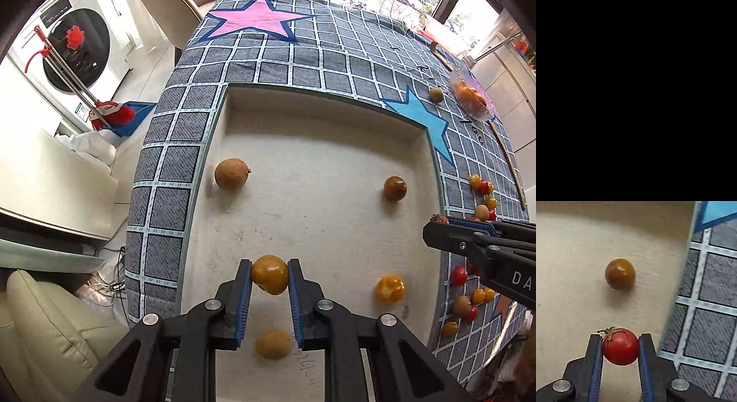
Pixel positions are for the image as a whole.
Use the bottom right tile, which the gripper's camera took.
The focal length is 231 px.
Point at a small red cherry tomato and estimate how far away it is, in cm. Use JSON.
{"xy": [620, 347], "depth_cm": 10.9}
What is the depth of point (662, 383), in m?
0.078
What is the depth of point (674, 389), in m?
0.073
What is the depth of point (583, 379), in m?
0.079
